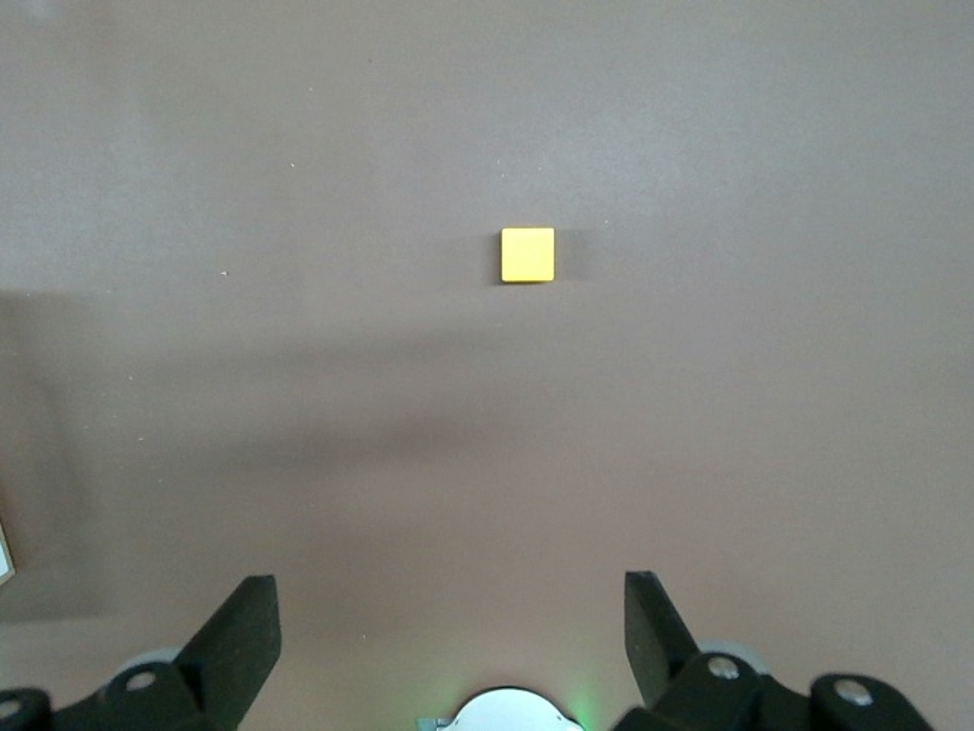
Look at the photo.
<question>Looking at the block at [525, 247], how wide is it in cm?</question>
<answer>about 4.9 centimeters</answer>
